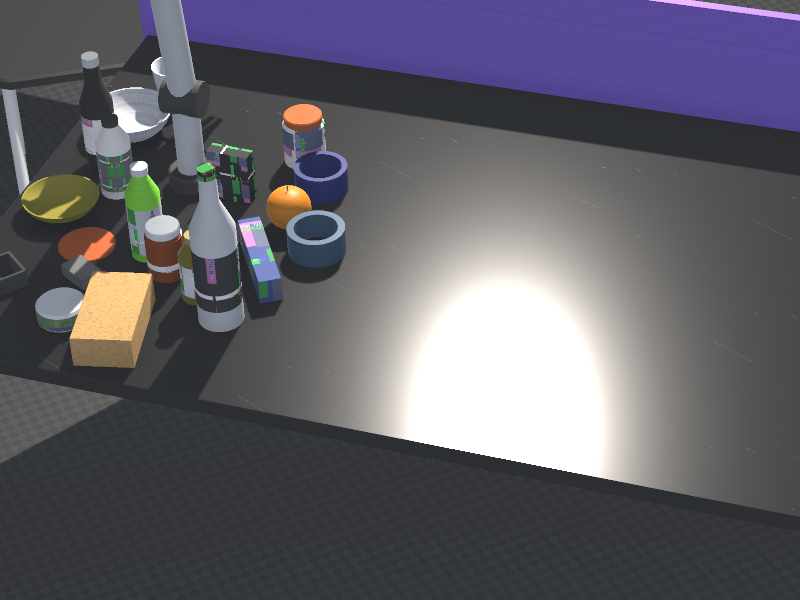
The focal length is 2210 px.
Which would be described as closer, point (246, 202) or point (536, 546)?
point (246, 202)

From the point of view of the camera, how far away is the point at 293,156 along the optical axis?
3976mm

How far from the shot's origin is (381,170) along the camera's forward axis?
13.098ft

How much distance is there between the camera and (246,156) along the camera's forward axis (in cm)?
386.3

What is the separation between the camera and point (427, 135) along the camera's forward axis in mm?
4078

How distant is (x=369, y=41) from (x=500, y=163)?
16.45 inches

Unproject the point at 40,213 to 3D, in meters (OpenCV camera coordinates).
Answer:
(-0.636, -0.153, 3.911)

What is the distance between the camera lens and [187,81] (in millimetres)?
3815

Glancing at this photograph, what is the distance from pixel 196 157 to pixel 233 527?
94.1 cm

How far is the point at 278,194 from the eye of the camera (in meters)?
3.82

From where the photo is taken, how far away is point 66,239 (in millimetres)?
3849

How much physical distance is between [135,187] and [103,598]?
1034 millimetres

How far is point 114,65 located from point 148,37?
72.2 centimetres

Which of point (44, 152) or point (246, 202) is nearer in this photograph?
point (246, 202)

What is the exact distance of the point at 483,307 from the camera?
12.026ft

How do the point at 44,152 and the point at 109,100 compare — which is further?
the point at 44,152

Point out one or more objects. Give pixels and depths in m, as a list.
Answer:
- box (112, 319): 3.581 m

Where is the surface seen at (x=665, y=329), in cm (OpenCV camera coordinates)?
(43.3, 4.8, 360.4)
